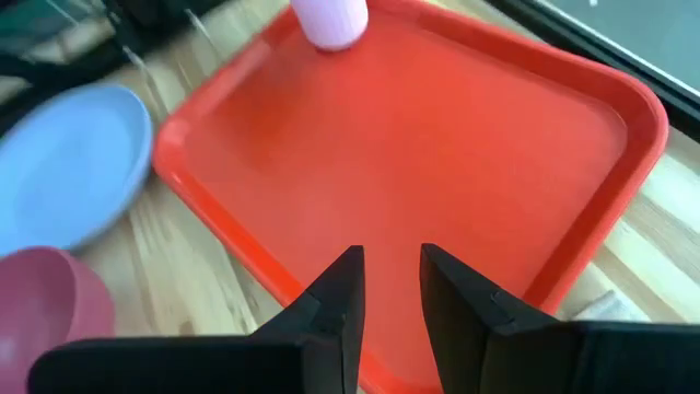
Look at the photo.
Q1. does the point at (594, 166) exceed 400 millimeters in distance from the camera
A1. No

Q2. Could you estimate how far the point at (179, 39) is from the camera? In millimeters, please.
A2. The point at (179, 39) sits about 541 millimeters away.

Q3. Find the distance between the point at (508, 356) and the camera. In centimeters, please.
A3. It's about 5.3 centimeters away.

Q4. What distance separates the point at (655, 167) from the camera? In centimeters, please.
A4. About 30.0 centimeters from the camera.

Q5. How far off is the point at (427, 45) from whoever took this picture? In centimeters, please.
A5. 41.7 centimeters.

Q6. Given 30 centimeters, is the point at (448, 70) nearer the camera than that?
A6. No

